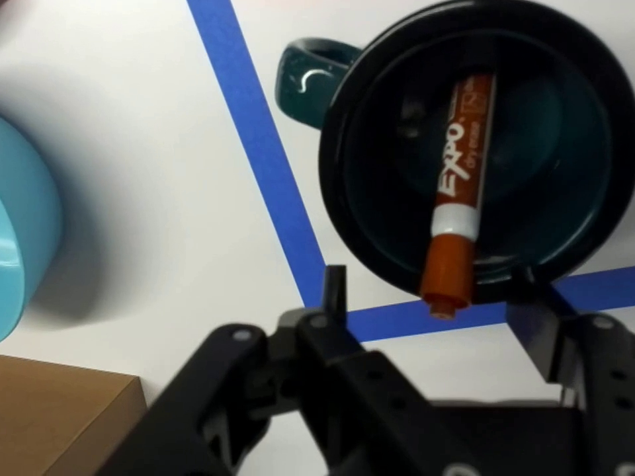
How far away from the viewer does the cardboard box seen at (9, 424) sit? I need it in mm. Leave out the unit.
345
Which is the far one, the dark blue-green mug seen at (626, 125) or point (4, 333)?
point (4, 333)
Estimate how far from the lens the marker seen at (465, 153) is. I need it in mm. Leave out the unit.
180
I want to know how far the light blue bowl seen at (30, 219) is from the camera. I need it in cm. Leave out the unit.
28.2
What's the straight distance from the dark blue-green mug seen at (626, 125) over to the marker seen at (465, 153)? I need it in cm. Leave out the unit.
5.3
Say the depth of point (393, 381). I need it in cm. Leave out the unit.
9.2
